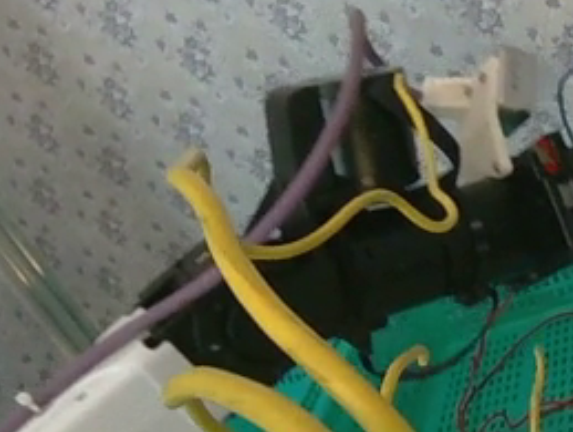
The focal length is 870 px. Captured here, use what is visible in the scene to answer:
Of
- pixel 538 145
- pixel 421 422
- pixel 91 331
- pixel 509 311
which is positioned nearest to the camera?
pixel 538 145

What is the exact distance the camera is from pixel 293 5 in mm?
806

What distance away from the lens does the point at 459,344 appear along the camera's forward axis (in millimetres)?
848

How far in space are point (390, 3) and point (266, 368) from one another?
458mm

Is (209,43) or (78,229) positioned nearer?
(209,43)

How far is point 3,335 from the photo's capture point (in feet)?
3.59

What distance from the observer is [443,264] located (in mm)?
428

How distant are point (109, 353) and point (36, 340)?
2.496 ft

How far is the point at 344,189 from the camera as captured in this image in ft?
1.33

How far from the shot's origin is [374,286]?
16.49 inches

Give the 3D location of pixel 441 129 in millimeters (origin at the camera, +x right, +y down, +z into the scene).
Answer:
(78, -44, 433)

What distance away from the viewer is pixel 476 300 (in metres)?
0.45

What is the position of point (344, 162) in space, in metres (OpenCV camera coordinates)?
(0.027, -0.025, 0.404)

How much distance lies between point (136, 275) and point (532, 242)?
70.8cm

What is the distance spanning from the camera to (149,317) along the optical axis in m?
0.39

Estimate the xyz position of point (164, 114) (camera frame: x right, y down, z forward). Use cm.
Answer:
(-12.2, -10.6, 93.6)

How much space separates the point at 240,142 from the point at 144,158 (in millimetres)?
121

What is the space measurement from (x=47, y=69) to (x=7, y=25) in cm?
5.8

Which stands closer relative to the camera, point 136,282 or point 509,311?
point 509,311

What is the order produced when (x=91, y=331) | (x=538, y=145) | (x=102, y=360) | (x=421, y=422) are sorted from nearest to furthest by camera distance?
(x=102, y=360) < (x=538, y=145) < (x=421, y=422) < (x=91, y=331)

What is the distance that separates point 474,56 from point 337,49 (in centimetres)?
13.2

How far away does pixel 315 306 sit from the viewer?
0.40 metres

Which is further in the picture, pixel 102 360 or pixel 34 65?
pixel 34 65
